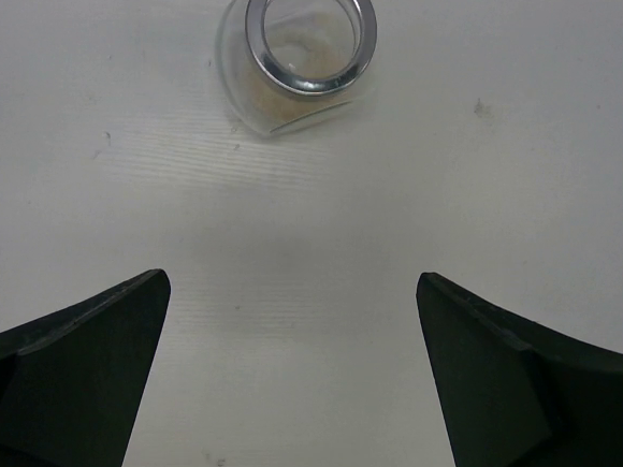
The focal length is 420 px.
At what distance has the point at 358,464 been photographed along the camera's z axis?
35.4 cm

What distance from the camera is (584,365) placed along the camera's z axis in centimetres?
6.7

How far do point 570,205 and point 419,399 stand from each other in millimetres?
213

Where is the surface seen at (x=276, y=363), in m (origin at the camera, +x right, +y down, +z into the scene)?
(-0.028, 0.104, 0.334)

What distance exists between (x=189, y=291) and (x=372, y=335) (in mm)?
150

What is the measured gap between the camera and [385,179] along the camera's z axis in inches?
13.14

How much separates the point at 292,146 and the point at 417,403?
9.39 inches

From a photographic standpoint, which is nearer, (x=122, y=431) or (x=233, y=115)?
(x=122, y=431)

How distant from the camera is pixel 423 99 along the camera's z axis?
0.332 metres

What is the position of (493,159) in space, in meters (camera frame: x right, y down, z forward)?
(0.151, -0.061, 0.347)

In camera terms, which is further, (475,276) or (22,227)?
(475,276)

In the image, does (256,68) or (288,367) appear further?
(288,367)

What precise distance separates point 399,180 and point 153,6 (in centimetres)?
22.2

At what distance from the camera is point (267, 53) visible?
0.695 feet

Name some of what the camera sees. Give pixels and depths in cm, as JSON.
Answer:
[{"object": "jar", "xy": [302, 54], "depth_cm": 31.4}]

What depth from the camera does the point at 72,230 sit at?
30.0 cm

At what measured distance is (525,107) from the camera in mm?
347

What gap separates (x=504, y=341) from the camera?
0.085 metres
